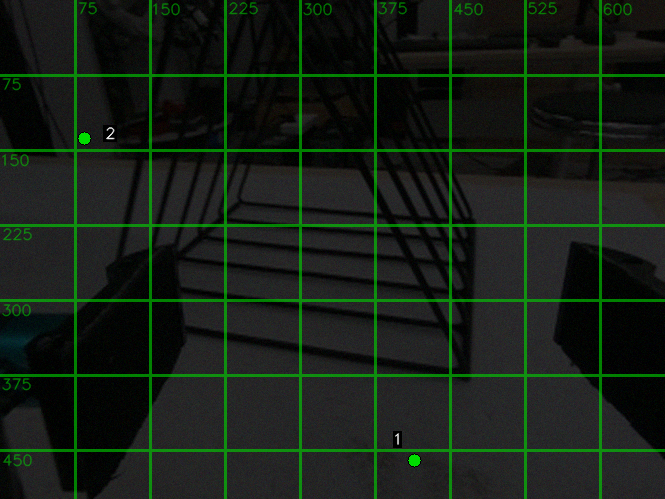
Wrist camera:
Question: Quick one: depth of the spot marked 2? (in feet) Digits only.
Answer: 7.5

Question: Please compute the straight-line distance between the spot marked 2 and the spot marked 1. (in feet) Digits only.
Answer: 8.4

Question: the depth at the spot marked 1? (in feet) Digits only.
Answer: 0.5

